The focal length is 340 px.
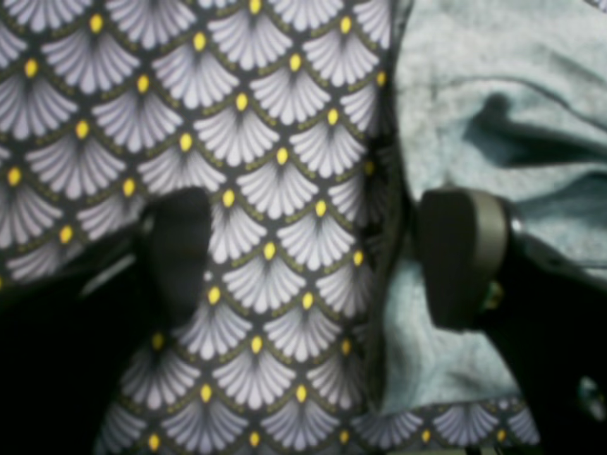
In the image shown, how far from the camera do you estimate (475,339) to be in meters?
0.145

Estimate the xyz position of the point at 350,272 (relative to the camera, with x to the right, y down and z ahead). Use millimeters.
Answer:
(20, 19, 146)

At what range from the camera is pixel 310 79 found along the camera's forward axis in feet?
0.469

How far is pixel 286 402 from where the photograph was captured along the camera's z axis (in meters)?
0.141

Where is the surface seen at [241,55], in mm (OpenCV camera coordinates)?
(-25, -69, 139)

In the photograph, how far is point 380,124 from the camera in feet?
0.484

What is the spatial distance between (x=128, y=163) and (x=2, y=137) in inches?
1.73

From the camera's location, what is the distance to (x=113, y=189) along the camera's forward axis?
0.434ft

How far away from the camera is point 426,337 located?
0.138m

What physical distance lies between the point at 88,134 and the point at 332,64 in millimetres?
99

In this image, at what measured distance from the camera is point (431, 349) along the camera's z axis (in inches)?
5.41

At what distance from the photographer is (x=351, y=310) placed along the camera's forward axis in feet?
0.479

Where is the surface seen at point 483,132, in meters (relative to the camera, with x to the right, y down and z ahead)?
(0.079, -0.042, 0.148)

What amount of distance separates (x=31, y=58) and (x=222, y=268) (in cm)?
10.4

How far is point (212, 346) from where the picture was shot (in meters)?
0.138

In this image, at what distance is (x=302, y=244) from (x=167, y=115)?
0.073 m

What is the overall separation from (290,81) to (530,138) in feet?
0.350

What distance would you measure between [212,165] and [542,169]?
0.144 meters
